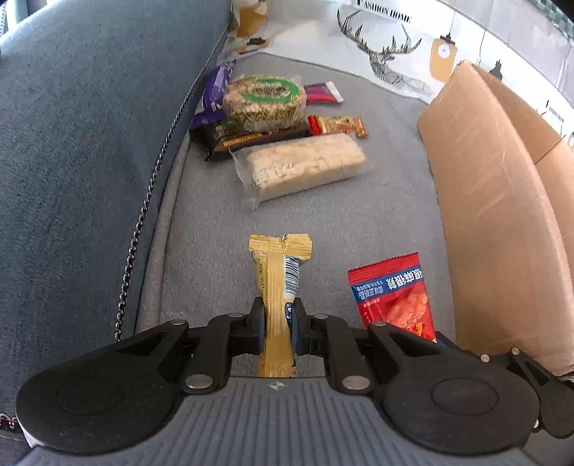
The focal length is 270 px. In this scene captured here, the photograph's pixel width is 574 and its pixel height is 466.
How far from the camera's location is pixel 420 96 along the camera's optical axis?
0.35 m

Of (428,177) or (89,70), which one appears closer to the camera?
(89,70)

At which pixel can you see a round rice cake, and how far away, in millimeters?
(265, 100), 222 millimeters

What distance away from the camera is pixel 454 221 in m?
0.23

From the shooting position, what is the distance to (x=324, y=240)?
0.724 ft

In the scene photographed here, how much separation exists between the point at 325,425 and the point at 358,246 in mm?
189

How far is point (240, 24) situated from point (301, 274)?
424 millimetres

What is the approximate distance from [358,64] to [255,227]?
0.35m

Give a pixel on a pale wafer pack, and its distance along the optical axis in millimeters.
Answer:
[305,164], 218 millimeters

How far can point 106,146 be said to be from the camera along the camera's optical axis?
10.9 cm

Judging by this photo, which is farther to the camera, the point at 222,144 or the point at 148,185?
the point at 222,144

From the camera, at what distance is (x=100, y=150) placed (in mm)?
105

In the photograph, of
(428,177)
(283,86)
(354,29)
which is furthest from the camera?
(354,29)

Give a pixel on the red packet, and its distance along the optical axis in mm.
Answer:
(395, 294), 165 mm

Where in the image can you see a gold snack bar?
(278, 287)

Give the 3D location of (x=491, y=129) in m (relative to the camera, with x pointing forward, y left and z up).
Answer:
(0.175, -0.200, 0.104)

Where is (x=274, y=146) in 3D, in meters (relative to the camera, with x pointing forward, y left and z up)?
(0.217, 0.004, 0.079)

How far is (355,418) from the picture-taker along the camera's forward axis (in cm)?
4.8

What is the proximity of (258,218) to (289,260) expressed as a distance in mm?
74

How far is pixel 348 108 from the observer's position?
0.978 ft

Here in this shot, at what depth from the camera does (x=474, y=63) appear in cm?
20.4
